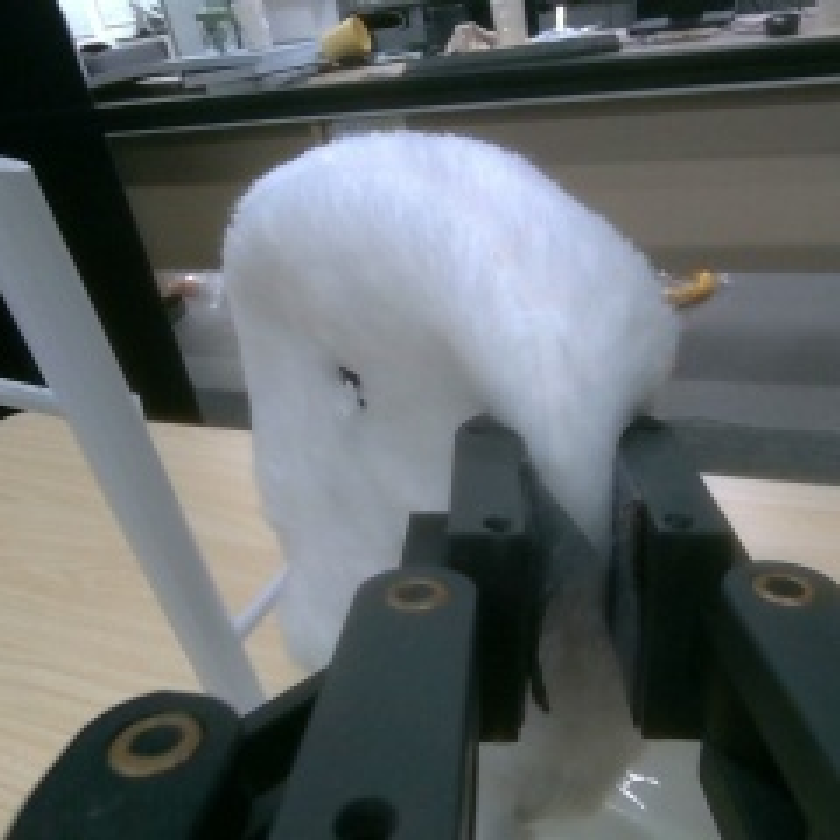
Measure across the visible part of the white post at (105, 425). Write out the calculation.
Physical span ≈ 1.9 cm
Endpoints: (77, 439), (134, 411)
Span in the image = sqrt((134 - 77)^2 + (439 - 411)^2) = 64 px
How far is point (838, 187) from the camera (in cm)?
136.2
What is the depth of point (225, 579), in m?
0.437
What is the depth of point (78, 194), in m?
1.262
